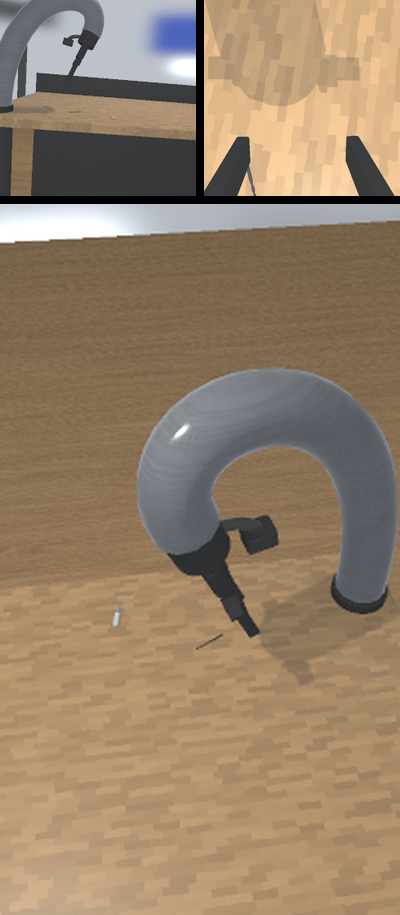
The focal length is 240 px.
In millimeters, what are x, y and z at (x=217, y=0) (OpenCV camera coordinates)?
(-96, -111, 272)

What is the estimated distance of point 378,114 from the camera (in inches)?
9.88

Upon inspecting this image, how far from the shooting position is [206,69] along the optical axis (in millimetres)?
260

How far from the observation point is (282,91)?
0.256 m

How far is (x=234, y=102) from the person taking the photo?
254 millimetres

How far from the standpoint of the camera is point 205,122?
25.2 cm

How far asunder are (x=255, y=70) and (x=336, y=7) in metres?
0.114

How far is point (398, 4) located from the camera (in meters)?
0.269

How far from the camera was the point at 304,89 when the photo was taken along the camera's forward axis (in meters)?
0.256

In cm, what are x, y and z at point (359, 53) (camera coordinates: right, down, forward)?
(6.2, -4.8, 26.1)

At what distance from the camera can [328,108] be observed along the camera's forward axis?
0.829ft

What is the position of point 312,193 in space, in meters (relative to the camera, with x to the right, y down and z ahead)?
(0.010, 0.092, 0.240)

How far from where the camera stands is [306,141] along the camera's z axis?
0.248m
